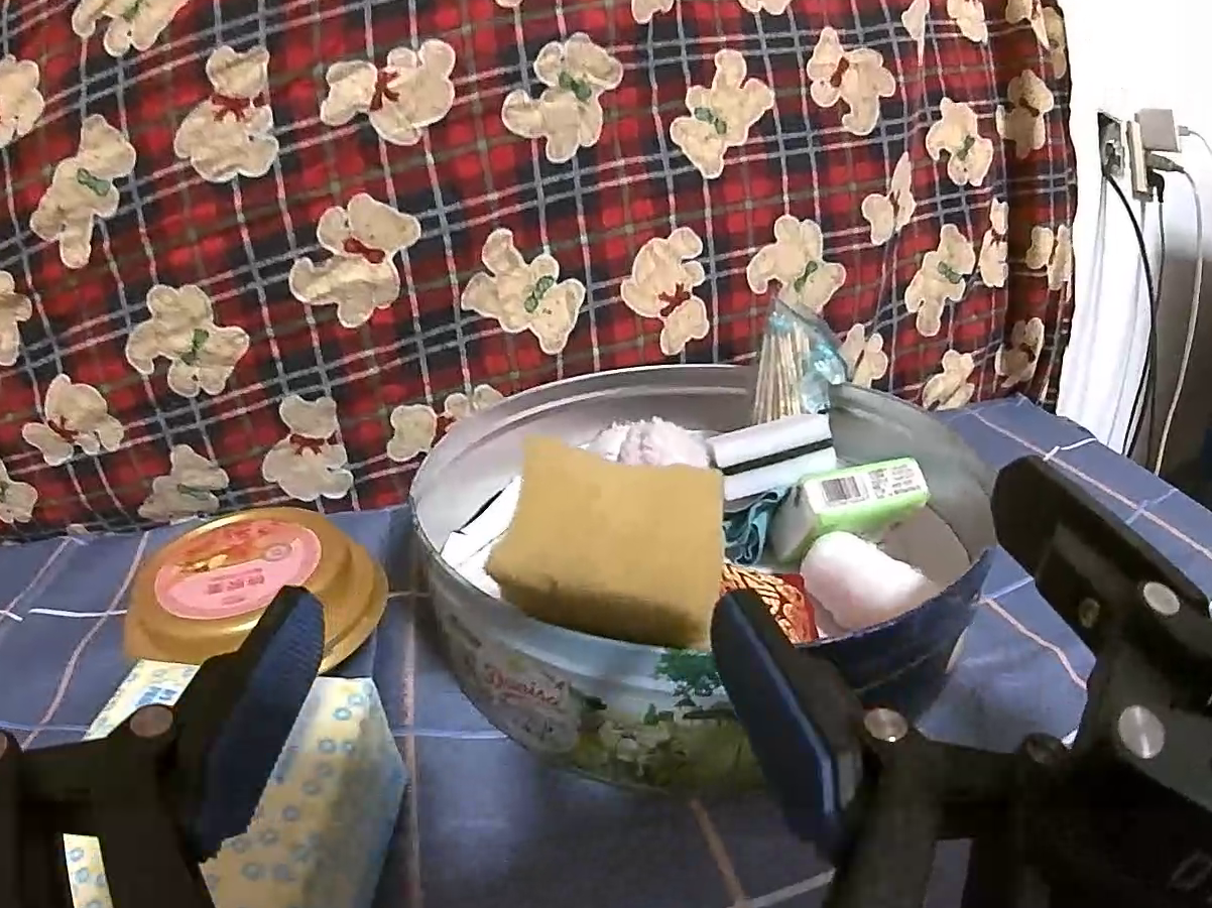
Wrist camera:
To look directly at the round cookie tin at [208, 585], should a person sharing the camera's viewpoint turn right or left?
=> Left
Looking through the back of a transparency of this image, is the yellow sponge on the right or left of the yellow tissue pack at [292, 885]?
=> Left
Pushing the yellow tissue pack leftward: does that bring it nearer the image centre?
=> No
